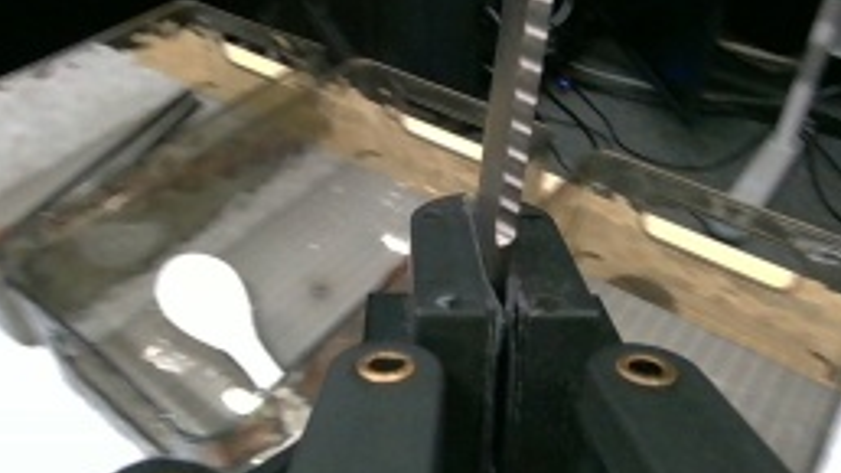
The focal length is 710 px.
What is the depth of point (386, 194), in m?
0.488
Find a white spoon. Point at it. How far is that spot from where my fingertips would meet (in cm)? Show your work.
Where the fingertips would meet: at (459, 240), depth ≈ 11.2 cm
White spoon: at (200, 288), depth ≈ 39.7 cm
Forward = object depth - fingertip depth = 39.7 - 11.2 = 28.5 cm
Right of the fingertips ≈ -12.3 cm
Down from the fingertips ≈ 4.4 cm
Total distance = √(forward² + right² + down²) = √(28.5² + (-12.3)² + 4.4²) = 31.4 cm
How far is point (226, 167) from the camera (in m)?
0.424
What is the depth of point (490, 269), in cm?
9.1
